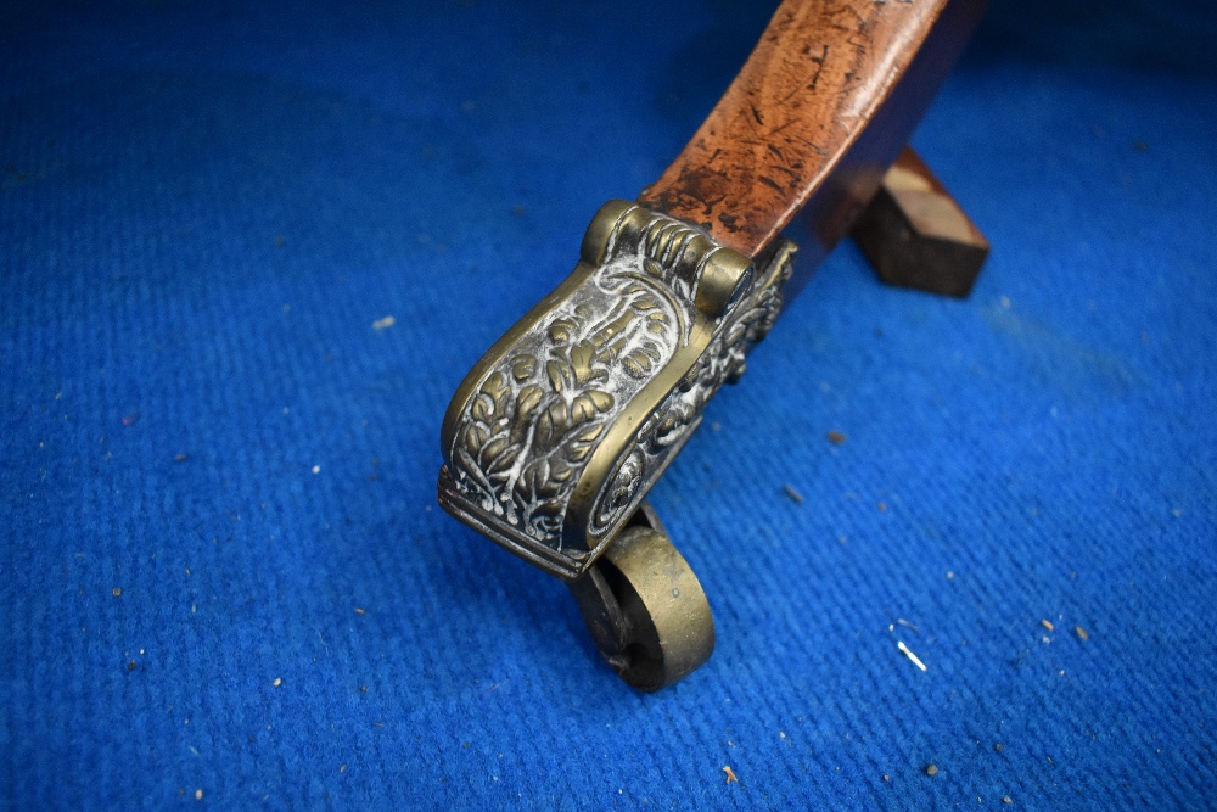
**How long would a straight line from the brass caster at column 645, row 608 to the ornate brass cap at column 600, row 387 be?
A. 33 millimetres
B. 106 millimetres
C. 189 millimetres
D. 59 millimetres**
D

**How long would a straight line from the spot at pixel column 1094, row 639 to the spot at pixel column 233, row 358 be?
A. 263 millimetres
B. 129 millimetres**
A

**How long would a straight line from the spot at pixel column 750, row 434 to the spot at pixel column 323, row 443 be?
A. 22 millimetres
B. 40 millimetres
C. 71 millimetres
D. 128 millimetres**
D

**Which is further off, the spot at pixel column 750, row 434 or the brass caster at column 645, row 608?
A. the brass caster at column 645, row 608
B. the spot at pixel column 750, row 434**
B

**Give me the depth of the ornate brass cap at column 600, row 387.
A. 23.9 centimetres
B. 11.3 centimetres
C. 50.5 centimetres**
A

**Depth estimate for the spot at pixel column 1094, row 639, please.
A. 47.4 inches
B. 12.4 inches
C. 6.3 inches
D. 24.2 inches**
B

